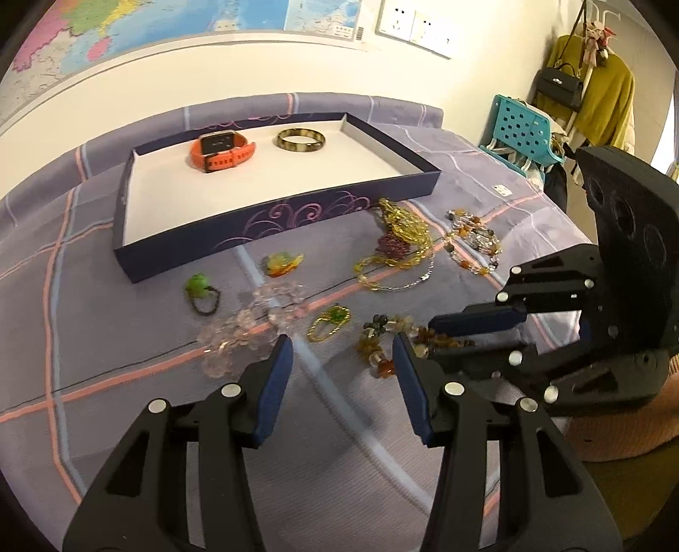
Give me the range from the camera to the orange-green charm seen at (283,263).
A. 8.5cm
B. 16.3cm
C. 4.5cm
D. 2.3cm
B.
What's the distance from my viewpoint to the navy tray seen at (275,221)?
A. 28.6cm
B. 17.9cm
B.
The blue chair seen at (526,132): how much farther than the point at (436,340)?
A. 46.8cm
B. 28.5cm
A.
